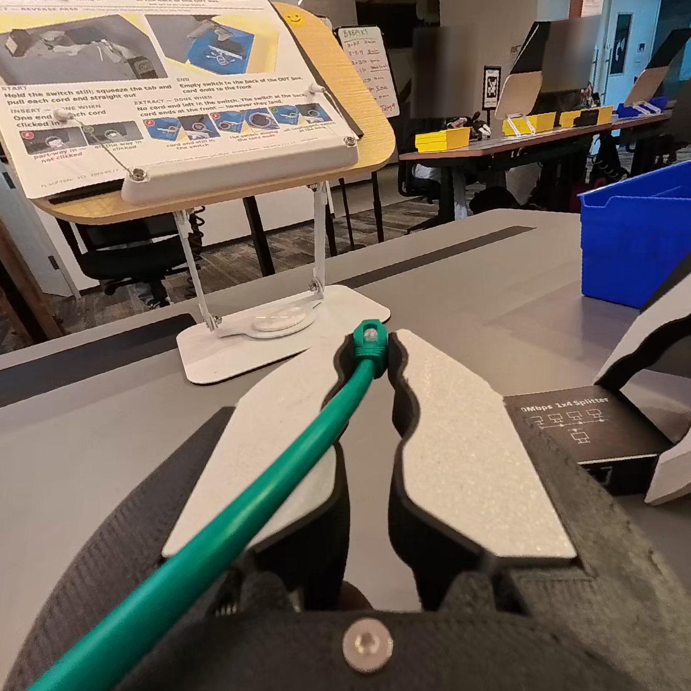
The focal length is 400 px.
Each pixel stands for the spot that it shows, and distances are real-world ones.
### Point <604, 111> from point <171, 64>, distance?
325.8 centimeters

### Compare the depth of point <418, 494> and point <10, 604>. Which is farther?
point <10, 604>

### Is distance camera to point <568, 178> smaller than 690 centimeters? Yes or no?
yes

